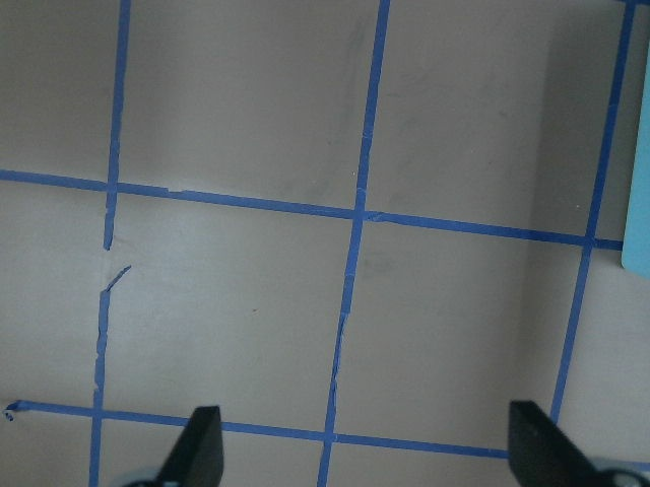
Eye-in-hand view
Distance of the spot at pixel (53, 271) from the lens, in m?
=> Depth: 0.479 meters.
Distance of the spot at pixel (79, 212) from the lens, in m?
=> Depth: 0.471 meters.
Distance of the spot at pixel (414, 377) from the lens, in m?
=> Depth: 0.499 meters.
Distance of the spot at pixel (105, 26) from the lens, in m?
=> Depth: 0.448 meters.
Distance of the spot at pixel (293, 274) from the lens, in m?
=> Depth: 0.482 meters.
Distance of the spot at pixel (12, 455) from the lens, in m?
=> Depth: 0.504 meters.
